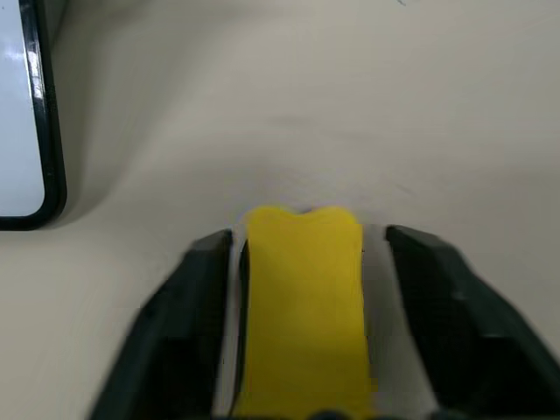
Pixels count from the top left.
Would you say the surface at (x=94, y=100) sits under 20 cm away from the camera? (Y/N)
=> Y
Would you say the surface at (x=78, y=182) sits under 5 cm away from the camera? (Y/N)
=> N
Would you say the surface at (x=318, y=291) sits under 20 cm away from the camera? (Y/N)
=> Y
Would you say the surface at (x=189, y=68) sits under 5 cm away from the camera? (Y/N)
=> N
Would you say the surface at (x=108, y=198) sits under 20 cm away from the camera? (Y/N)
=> Y
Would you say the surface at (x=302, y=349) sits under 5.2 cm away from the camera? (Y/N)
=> N
